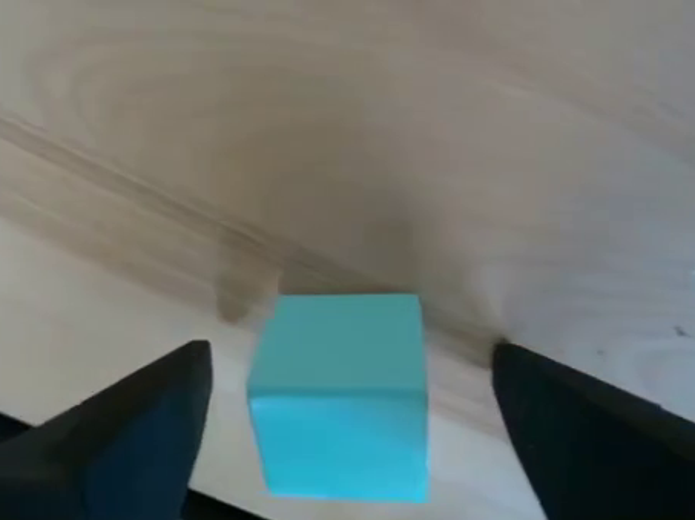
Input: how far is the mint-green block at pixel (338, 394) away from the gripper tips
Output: 2.9 centimeters.
